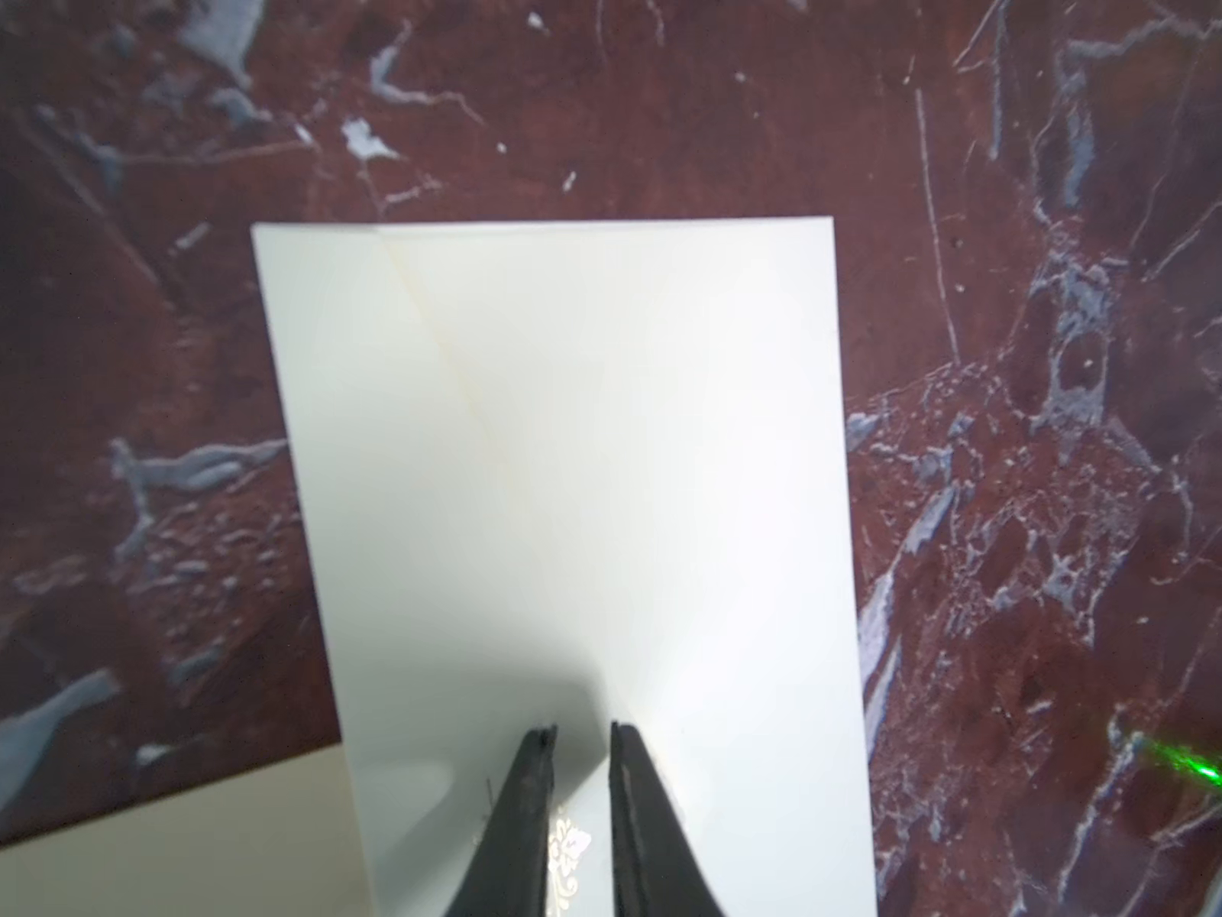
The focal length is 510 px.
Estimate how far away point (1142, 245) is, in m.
0.15
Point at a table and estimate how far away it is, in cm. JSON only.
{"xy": [8, 397], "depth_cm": 7.1}
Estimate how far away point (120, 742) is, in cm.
7.8
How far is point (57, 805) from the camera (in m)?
0.08
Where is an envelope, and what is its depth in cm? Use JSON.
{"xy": [563, 475], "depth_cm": 9.7}
